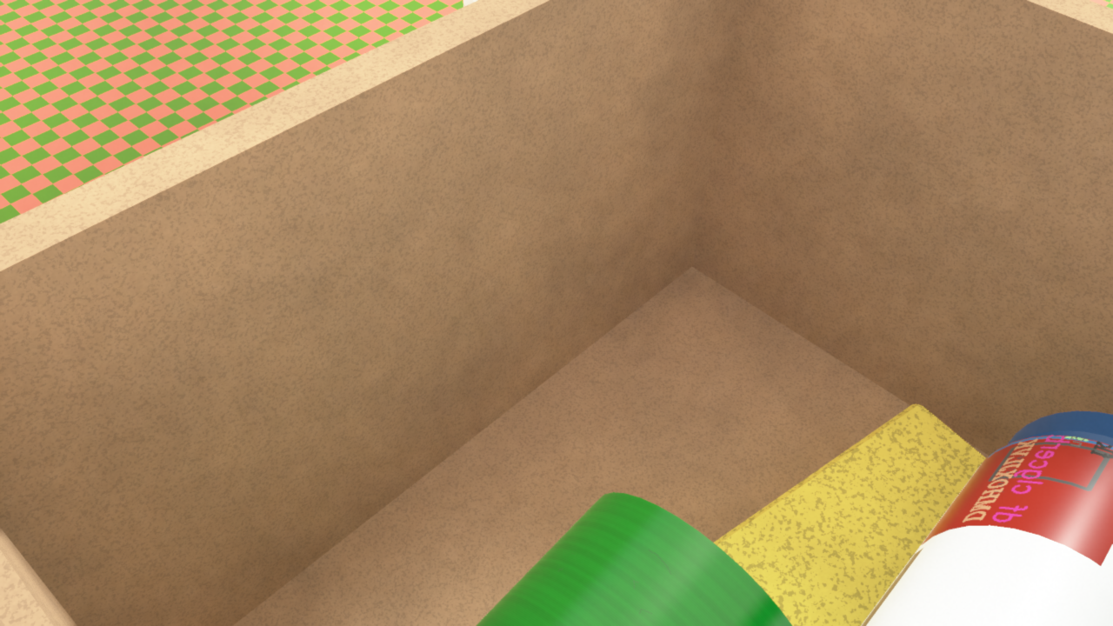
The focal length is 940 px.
Which one's further back, the surface at [809, 462] or the surface at [270, 231]?
The surface at [809, 462].
I want to know how far the surface at [124, 394] is from the camera. Report lengths in cm.
22.0 cm.
Distance of the surface at [270, 231] relative to the surface at [124, 394]? Report lengths in cm.
5.1 cm.
I'm checking: the surface at [1081, 625] further than 40 cm from the camera? Answer yes or no.
No.
In three-dimensional space, how far apart are the surface at [1081, 625] and the surface at [697, 575]? Report lengths in cm.
8.0 cm.
